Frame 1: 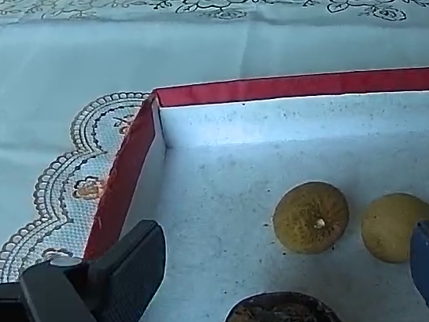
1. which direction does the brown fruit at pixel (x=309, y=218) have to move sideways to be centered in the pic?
Left.
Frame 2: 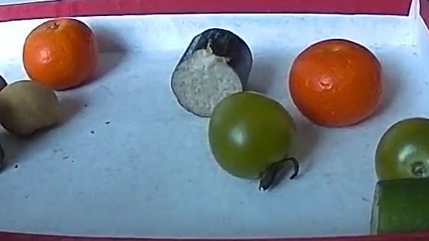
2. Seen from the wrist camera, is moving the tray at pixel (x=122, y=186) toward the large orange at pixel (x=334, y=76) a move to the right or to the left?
Right.
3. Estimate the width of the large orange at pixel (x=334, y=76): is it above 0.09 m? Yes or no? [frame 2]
No.
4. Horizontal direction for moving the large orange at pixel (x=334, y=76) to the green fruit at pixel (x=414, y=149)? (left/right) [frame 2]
Right.
